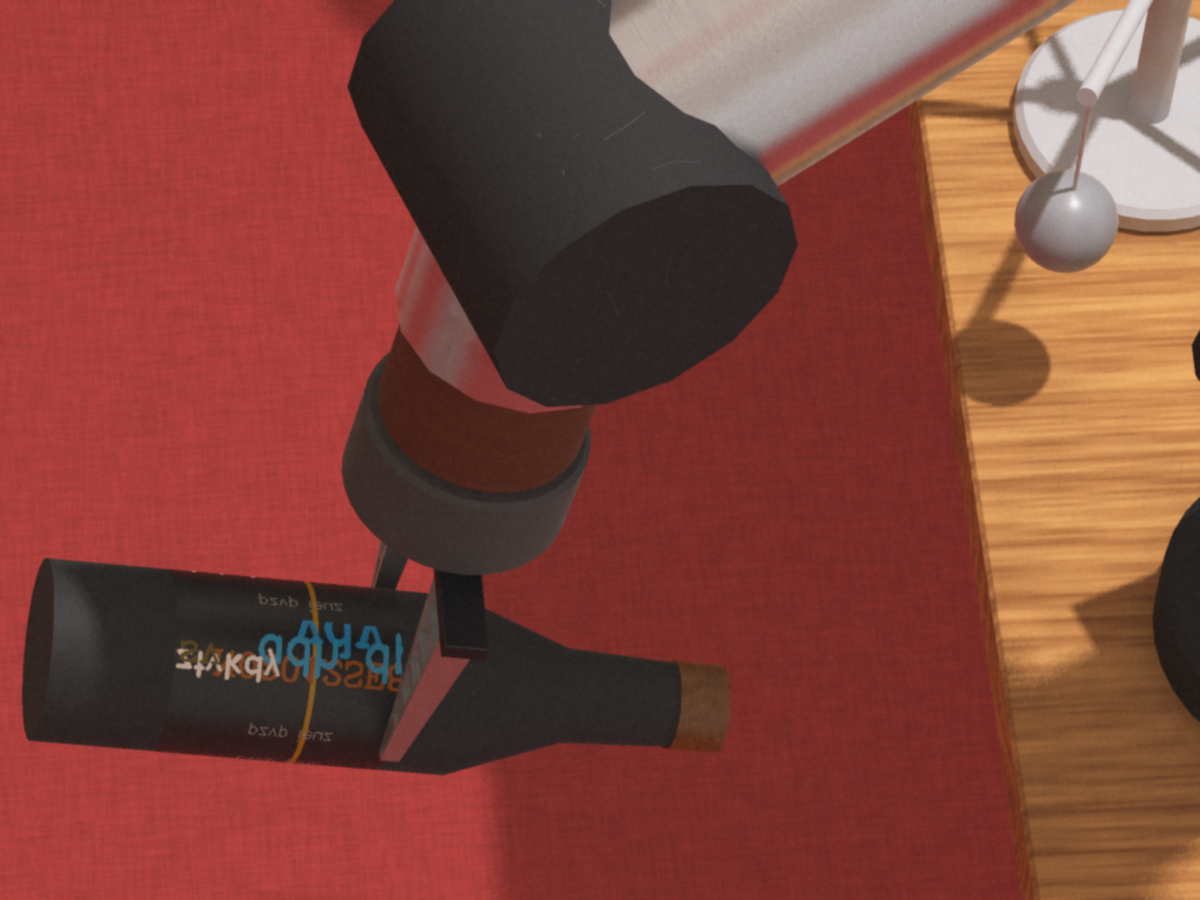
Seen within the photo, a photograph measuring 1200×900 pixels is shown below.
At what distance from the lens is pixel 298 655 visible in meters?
1.770

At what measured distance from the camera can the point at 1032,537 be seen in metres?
2.119

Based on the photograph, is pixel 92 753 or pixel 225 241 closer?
pixel 92 753

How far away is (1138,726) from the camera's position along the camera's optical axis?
2.072m

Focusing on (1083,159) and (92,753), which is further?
(92,753)

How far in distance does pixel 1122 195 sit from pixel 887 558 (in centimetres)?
80.9

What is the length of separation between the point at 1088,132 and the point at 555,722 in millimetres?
511

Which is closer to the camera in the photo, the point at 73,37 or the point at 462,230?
the point at 462,230

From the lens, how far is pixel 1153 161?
2.208m

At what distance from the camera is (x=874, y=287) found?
10.146 feet

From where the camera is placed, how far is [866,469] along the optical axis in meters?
3.022

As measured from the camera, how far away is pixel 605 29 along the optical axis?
1.592m

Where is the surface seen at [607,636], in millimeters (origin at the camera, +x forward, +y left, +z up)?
(2953, -4, -101)

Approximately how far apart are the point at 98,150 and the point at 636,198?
63.04 inches

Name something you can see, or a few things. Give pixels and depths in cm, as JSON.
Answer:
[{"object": "bottle", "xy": [323, 675], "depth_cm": 177.2}]

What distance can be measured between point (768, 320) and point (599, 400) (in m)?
1.452

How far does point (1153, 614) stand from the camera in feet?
6.866

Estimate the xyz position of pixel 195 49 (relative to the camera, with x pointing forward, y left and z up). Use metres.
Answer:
(3.170, 0.235, 0.233)
